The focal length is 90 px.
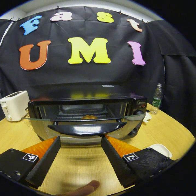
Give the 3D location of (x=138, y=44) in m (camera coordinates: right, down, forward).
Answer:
(0.409, -0.546, 0.596)

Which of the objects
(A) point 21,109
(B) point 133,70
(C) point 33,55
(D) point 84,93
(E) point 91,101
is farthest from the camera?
(B) point 133,70

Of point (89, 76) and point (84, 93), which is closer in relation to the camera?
point (84, 93)

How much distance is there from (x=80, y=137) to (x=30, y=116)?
0.159 m

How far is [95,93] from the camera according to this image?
0.238 metres

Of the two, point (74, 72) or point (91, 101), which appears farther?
point (74, 72)

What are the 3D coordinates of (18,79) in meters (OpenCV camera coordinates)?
(-0.602, -0.176, 0.452)

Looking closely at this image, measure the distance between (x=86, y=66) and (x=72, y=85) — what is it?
183 millimetres

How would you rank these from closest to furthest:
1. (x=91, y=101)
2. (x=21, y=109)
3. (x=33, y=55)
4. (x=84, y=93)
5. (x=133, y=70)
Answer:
(x=91, y=101), (x=84, y=93), (x=21, y=109), (x=33, y=55), (x=133, y=70)

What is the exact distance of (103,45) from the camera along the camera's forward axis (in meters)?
0.560

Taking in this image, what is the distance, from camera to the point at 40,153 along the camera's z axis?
0.067 meters

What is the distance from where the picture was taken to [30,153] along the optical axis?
5.9 cm

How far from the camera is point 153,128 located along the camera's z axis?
319 millimetres

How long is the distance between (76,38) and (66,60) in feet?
0.731

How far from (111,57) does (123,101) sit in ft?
1.769

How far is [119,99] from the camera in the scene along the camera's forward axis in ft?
0.633

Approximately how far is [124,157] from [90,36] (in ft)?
2.518

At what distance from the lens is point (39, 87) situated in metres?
0.525

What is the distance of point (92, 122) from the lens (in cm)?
12.8

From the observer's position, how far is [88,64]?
572 mm

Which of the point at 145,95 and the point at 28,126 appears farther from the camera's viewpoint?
the point at 145,95

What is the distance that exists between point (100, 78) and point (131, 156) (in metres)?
0.592

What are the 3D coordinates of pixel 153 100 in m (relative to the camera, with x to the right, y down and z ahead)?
(0.335, 0.013, 0.440)
